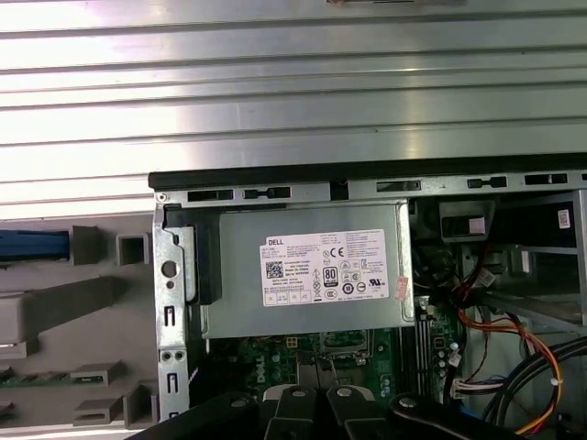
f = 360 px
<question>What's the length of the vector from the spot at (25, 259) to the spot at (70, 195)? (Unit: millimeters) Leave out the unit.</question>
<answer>110</answer>
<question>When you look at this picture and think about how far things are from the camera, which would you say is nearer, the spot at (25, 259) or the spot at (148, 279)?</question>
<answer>spot at (25, 259)</answer>
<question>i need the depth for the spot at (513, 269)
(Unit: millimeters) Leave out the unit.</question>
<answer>371</answer>
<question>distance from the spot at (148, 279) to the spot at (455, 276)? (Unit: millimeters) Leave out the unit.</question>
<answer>310</answer>
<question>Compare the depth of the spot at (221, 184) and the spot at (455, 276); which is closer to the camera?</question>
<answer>spot at (221, 184)</answer>
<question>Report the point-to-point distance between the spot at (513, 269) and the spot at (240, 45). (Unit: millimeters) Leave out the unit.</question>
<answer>370</answer>
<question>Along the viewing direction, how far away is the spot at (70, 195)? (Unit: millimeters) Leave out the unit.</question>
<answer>376</answer>
